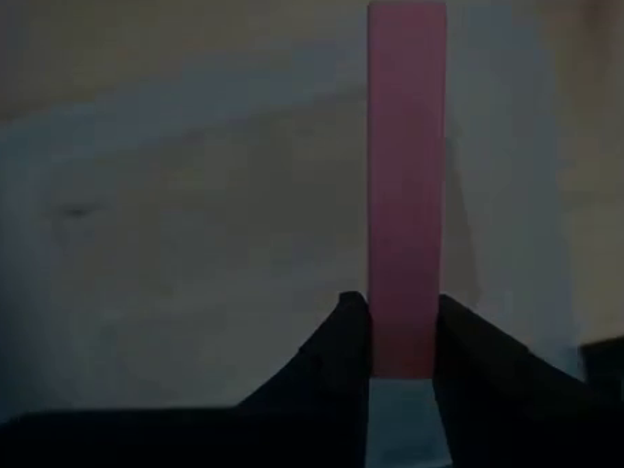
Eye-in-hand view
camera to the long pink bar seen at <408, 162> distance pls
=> 8.7 cm.
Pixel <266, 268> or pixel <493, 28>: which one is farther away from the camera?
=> Pixel <266, 268>.
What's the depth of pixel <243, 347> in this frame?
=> 20.9 cm.
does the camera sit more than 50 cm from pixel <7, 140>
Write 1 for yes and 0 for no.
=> 0
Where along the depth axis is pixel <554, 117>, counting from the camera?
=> 17.6 cm.
